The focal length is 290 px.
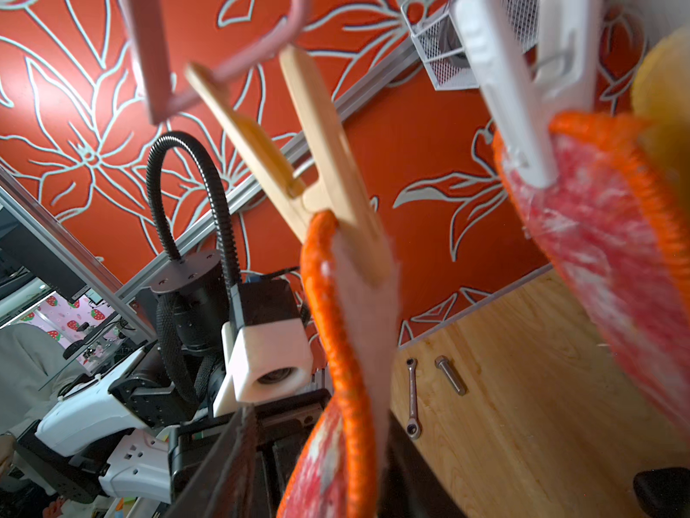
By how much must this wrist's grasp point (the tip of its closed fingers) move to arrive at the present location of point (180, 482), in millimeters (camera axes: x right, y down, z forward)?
(-87, 74, 67)

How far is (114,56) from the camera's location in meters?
0.424

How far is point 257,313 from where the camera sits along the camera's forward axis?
0.131 meters

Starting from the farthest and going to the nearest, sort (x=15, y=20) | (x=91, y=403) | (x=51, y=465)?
(x=15, y=20), (x=51, y=465), (x=91, y=403)

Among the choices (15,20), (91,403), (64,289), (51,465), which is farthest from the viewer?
(64,289)

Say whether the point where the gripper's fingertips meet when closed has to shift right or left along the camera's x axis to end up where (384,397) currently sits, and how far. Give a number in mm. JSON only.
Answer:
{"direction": "right", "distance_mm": 20}

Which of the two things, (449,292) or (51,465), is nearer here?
(51,465)

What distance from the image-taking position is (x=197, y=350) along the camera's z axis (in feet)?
0.669

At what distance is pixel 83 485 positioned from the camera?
32.0cm

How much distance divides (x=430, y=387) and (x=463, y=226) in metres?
0.281

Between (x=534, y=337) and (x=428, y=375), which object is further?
(x=428, y=375)

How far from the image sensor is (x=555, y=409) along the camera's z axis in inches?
15.62

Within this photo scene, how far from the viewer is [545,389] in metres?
0.419

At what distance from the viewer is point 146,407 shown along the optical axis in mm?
257

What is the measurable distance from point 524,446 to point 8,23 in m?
0.935

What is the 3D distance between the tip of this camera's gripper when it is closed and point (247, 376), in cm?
3.8

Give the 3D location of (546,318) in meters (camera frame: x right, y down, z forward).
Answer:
(0.307, 0.085, 0.490)

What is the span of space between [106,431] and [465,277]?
623mm

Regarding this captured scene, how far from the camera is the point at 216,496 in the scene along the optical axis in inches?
2.33

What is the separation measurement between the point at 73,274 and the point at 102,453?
1.779 feet

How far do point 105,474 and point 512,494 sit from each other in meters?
0.476

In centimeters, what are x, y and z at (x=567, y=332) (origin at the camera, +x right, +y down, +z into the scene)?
(31.4, 9.7, 45.9)

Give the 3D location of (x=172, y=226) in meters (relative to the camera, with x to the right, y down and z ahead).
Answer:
(-0.349, -0.061, 0.544)

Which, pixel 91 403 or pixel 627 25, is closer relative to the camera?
pixel 91 403

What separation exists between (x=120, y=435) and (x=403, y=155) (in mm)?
577

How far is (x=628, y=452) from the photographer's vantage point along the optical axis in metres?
0.336

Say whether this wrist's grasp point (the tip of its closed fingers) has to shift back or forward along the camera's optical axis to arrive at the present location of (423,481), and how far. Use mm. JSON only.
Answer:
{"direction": "back", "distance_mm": 30}
